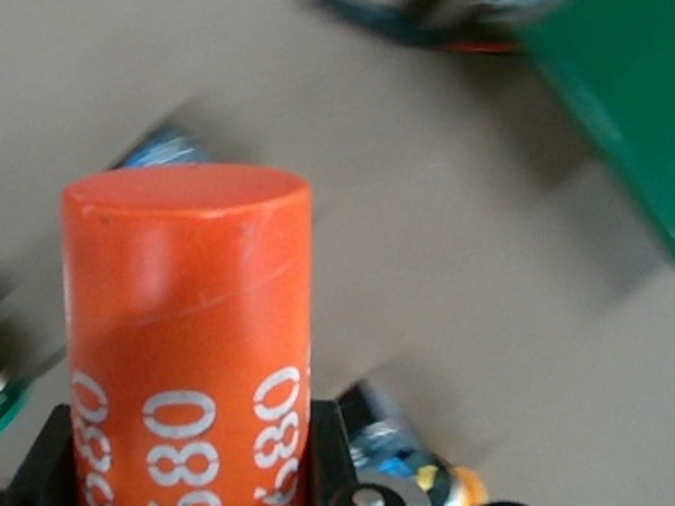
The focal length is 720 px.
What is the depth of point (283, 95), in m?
0.300
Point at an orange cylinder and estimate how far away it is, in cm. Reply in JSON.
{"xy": [185, 257], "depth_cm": 11.0}
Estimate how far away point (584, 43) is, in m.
0.242
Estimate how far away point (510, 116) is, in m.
0.317
